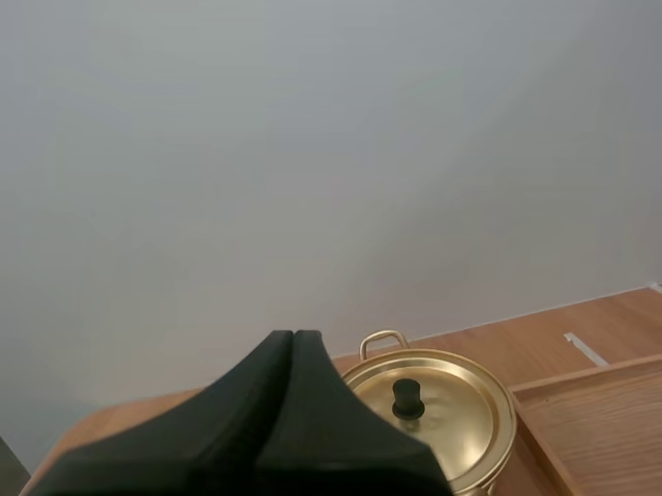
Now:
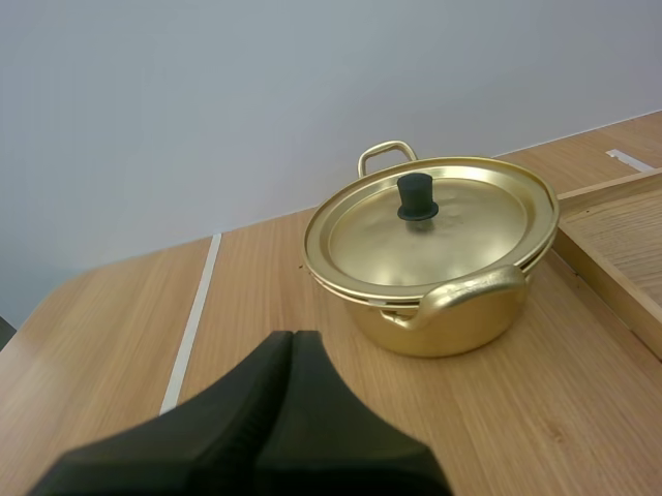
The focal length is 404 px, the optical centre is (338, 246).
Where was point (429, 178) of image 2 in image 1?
[417, 384]
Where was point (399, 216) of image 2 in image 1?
[393, 413]
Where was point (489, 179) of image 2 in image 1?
[465, 377]
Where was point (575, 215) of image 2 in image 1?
[537, 403]
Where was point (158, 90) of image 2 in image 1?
[199, 267]
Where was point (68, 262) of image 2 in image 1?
[89, 399]
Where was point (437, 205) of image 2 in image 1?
[423, 404]
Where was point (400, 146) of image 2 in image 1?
[395, 334]
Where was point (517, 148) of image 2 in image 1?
[492, 320]
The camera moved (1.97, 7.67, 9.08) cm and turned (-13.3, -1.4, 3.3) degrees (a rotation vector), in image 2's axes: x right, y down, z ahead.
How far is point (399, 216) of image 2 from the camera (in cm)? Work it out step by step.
Same point in image 1: (393, 413)
Lens distortion: small
Corrected for the turn = (393, 413) rotated by (13.3, 1.4, -3.3) degrees = (406, 308)
Disparity in y = 308 - 216 = 92 px
Pixels from centre = 308 - 246 = 62 px
Depth = (focal length * move down - pixels from centre * move ahead) / disparity = (404 * 7.67 - 62 * 9.08) / 92 = (3098.68 - 562.96) / 92 = 2535.72 / 92 = 27.6 cm
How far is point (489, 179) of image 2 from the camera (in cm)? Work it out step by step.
Same point in image 1: (465, 377)
Lens distortion: small
Corrected for the turn = (465, 377) rotated by (13.3, 1.4, -3.3) degrees = (475, 272)
Disparity in y = 272 - 179 = 93 px
Pixels from centre = 272 - 246 = 26 px
Depth = (focal length * move down - pixels from centre * move ahead) / disparity = (404 * 7.67 - 26 * 9.08) / 93 = (3098.68 - 236.08) / 93 = 2862.6 / 93 = 30.8 cm
